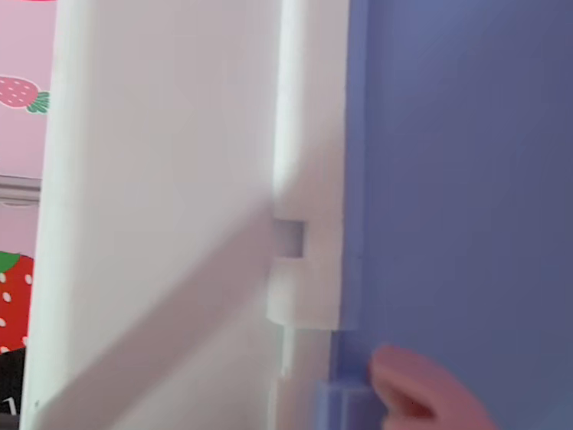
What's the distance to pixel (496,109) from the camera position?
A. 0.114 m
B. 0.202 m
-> A
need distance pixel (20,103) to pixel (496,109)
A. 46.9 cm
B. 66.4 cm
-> B
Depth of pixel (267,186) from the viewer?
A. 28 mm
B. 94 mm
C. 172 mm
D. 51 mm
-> B
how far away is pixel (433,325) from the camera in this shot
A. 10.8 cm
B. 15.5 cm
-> A
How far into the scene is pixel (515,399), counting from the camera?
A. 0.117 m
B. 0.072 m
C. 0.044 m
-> A
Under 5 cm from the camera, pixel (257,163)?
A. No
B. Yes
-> A
